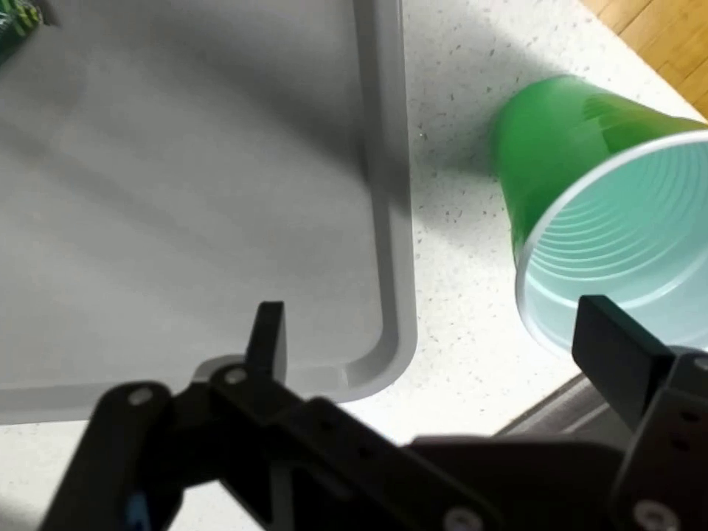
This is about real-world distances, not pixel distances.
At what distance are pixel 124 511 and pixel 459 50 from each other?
236 millimetres

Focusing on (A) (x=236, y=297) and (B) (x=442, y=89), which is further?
(A) (x=236, y=297)

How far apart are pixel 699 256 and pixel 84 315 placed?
0.329 m

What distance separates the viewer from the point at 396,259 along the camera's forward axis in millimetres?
297

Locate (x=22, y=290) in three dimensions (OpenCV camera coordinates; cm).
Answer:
(-20.5, 1.6, 32.4)

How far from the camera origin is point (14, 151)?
10.77 inches

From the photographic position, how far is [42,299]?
328 mm

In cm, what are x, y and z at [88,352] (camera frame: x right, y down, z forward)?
(-17.7, 5.8, 35.3)

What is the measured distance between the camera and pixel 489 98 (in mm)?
264

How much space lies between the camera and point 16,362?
0.358 meters

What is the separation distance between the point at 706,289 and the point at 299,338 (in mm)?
222

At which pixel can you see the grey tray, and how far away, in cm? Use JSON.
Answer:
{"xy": [184, 221], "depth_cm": 29.8}

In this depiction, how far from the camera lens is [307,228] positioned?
0.302 m

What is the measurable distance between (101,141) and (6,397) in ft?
0.723

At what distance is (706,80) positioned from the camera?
111.7cm

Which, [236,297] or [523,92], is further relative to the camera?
[236,297]

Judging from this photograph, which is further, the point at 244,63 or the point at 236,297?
the point at 236,297

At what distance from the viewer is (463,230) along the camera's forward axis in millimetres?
307
